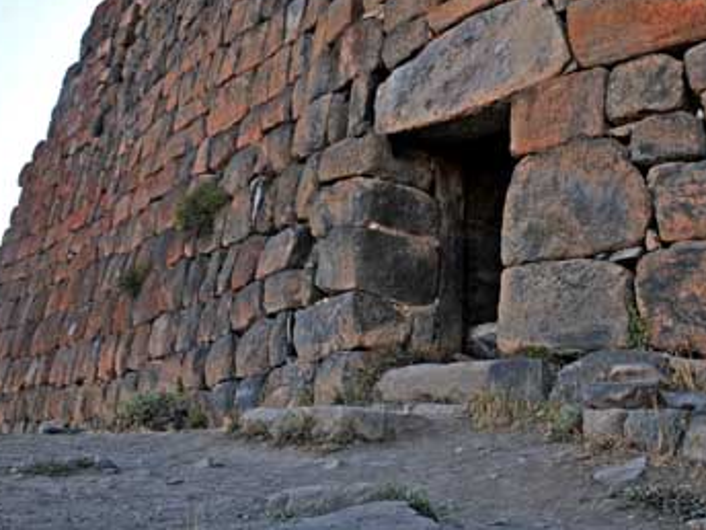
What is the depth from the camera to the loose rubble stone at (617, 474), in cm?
296.9
